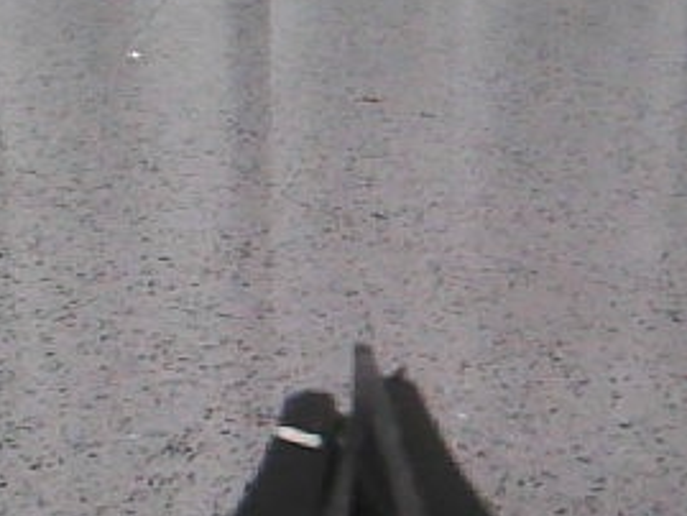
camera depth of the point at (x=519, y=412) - 12 inches.
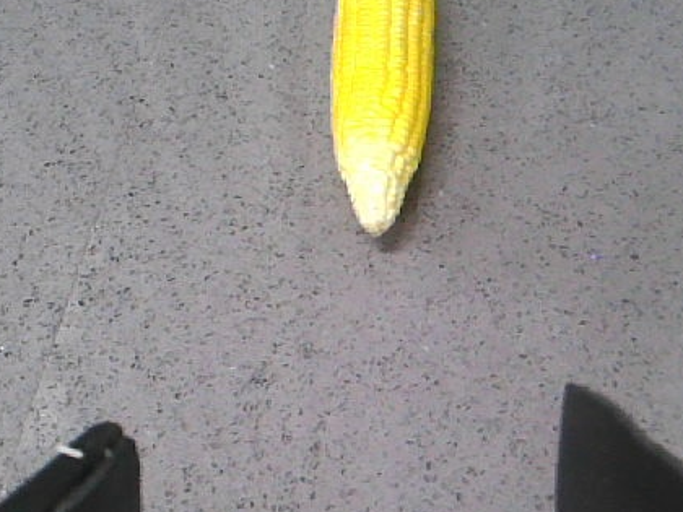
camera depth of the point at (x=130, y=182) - 15 inches.
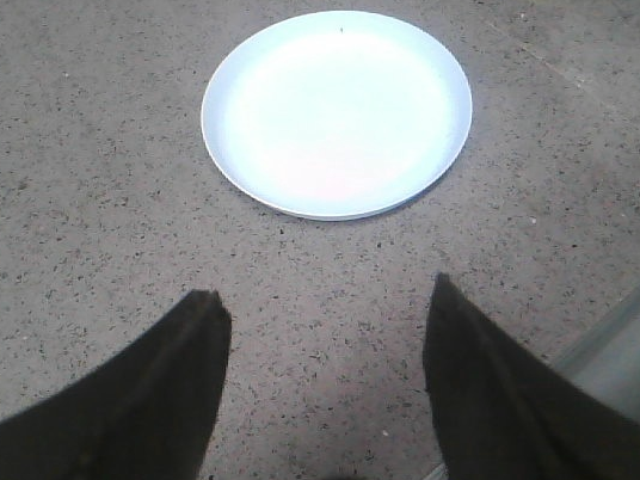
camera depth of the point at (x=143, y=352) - 4 inches.
